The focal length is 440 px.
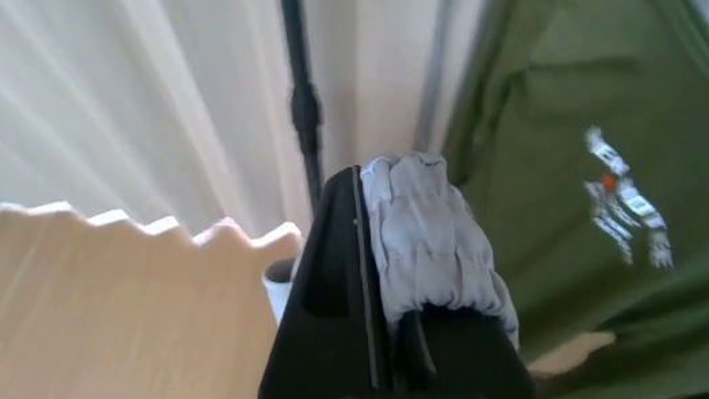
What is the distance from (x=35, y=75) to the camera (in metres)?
0.76

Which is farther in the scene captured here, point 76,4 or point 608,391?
point 76,4

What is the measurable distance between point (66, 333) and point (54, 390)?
0.14m

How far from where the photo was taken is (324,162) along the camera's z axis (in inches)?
35.60

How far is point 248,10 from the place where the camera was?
2.134 ft

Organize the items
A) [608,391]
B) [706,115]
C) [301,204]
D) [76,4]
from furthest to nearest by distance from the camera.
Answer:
[301,204] → [76,4] → [608,391] → [706,115]

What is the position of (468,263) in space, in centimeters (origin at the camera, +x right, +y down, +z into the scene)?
(2.3, 1.3, 9.0)

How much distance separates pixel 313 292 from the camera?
9.4 cm

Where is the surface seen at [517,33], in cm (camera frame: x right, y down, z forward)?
(17.7, -18.2, 49.1)

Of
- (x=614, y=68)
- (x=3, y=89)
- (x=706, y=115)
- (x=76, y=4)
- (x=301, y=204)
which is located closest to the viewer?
(x=706, y=115)

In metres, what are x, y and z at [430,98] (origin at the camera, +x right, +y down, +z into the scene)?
(0.114, -0.153, 0.674)

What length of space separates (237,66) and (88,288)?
2.935ft

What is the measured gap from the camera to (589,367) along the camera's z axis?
0.52m

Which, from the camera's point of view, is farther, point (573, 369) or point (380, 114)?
point (380, 114)

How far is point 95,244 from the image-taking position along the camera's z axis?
1.30m

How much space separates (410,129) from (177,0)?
0.40 m

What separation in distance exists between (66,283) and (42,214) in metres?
0.27

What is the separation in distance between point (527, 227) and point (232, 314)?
0.85 meters

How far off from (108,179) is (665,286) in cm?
114.2

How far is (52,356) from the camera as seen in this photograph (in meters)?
1.14

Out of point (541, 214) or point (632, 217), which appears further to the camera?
point (541, 214)

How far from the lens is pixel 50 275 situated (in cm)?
125.5

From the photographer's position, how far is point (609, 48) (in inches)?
15.07
